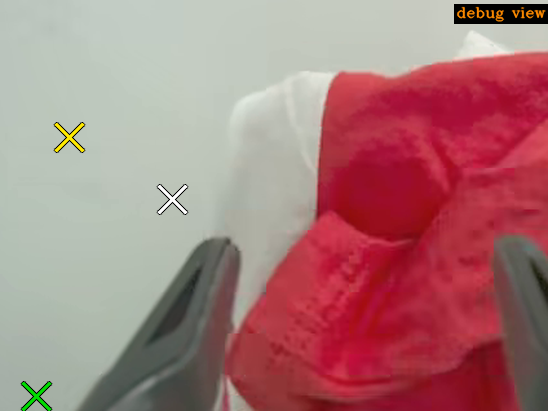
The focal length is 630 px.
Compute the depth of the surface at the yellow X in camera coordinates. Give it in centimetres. 65.1cm
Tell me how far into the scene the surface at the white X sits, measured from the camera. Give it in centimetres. 76.1cm
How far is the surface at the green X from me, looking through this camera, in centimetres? 69.4cm
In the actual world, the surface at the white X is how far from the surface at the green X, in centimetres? 25.6cm
